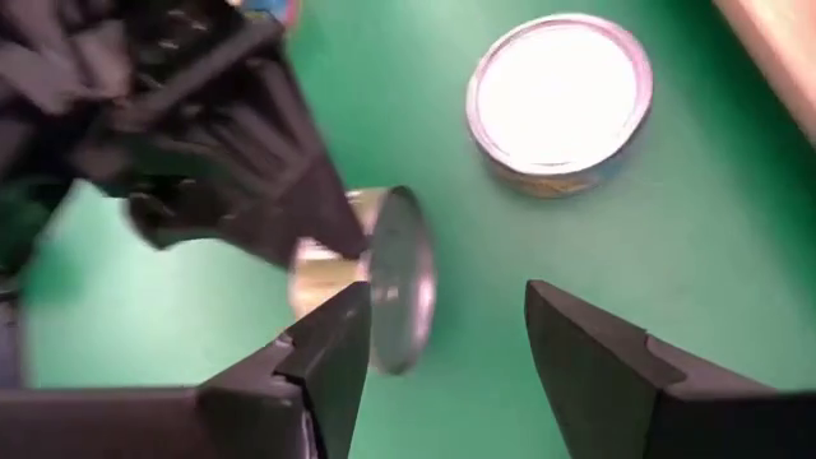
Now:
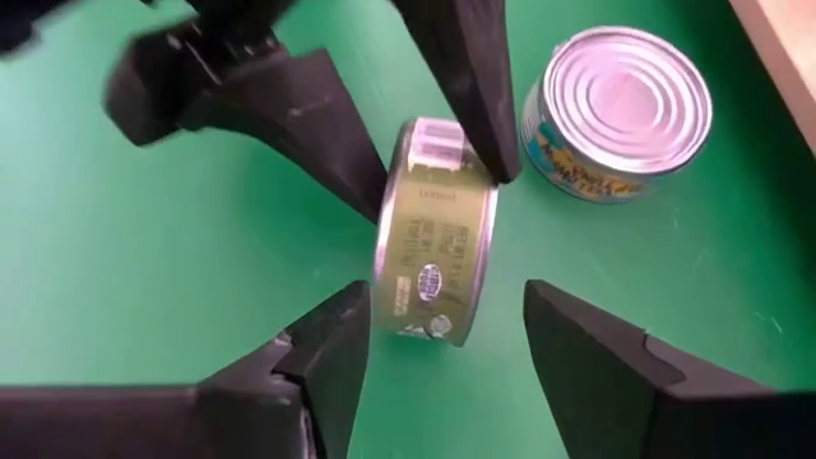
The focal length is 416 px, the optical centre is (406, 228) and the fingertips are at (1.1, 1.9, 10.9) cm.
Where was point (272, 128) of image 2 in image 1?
[226, 234]
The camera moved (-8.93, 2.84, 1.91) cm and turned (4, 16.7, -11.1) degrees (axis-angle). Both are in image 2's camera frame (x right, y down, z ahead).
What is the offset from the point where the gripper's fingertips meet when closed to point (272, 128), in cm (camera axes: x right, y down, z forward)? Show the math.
Same point in image 1: (226, 234)
Lens distortion: small
Corrected for the turn = (226, 234) rotated by (-4, -16.7, 11.1) degrees = (56, 212)
Parallax in x = 56 - 272 = -216 px
Pixels from centre = 56 - 406 = -350 px
Depth = (focal length * move right - pixels from centre * move ahead) / parallax = (416 * (-8.93) - (-350) * 1.91) / (-216) = (-3714.88 - (-668.5)) / (-216) = -3046.38 / (-216) = 14.1 cm
Right of the camera = (x - centre x) * depth / focal length = (272 - 406) * 14.1 / 416 = -4.5 cm
Down from the camera = (y - centre y) * depth / focal length = (128 - 228) * 14.1 / 416 = -3.4 cm
From the fingertips = (right, down, depth) - fingertips = (-4.5, -3.4, 14.1) - (1.1, 1.9, 10.9) = (-5.6, -5.3, 3.2) cm
Between the fingers? no
